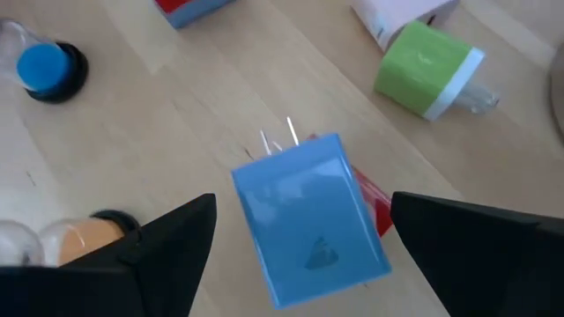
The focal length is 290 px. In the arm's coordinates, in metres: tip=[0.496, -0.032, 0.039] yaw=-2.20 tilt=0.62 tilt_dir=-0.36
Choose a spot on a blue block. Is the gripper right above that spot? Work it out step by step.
Blue block: pixel (320, 254)
Spot straight below the gripper: (308, 206)
Offset right in the picture ≈ 0.005 m
Offset up in the picture ≈ -0.017 m
Picture right, in the arm's axes = (cos(yaw), sin(yaw)) = (cos(-2.20), sin(-2.20)) = (-0.589, -0.808)
Picture up, in the arm's axes = (-sin(yaw), cos(yaw)) = (0.808, -0.589)
Move = offset right × picture right + offset up × picture up = 0.005 × (-0.589, -0.808) + (-0.017) × (0.808, -0.589) = (-0.017, 0.006) m
New position = tip + move = (0.496, -0.032) + (-0.017, 0.006) = (0.479, -0.026) m
Length of the move = √((-0.017)² + 0.006²) = 0.018 m
Lined up (within 0.02 m)? 0.018 < 0.02, so yes
